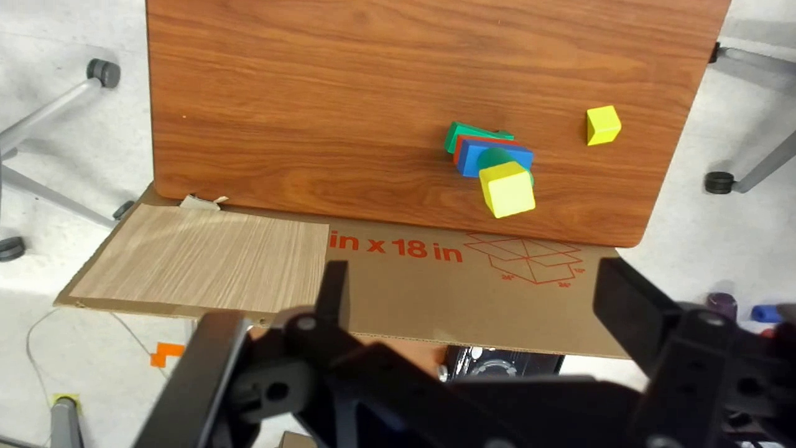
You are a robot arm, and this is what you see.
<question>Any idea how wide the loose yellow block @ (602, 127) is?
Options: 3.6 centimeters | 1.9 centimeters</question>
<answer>3.6 centimeters</answer>
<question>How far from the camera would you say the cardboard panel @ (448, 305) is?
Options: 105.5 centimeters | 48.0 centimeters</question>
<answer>48.0 centimeters</answer>
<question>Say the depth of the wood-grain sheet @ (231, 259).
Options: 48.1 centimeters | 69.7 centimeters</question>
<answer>48.1 centimeters</answer>
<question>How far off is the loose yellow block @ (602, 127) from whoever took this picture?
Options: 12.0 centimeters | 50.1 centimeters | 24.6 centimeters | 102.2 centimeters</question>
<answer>50.1 centimeters</answer>
